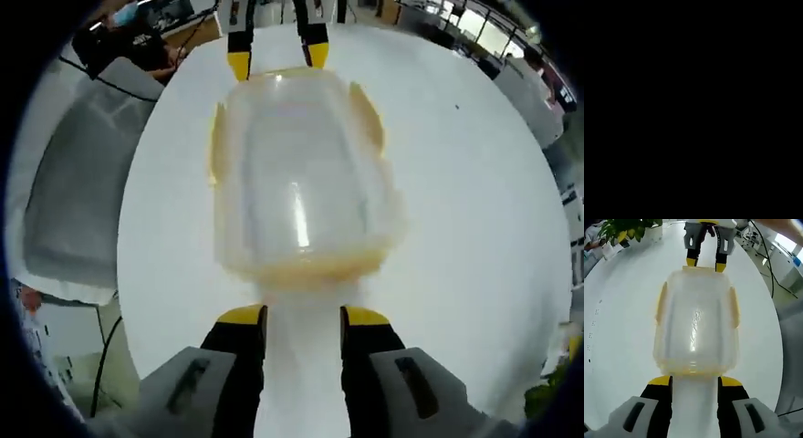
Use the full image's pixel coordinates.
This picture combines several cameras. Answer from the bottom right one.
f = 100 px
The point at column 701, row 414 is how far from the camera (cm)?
13.7 cm.

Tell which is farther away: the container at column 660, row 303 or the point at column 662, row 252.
The point at column 662, row 252.

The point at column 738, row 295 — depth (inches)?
9.0 in.

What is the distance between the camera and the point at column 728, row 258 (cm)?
29.2 cm.

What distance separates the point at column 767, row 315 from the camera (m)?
0.216 m.

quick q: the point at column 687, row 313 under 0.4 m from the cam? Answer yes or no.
Yes.

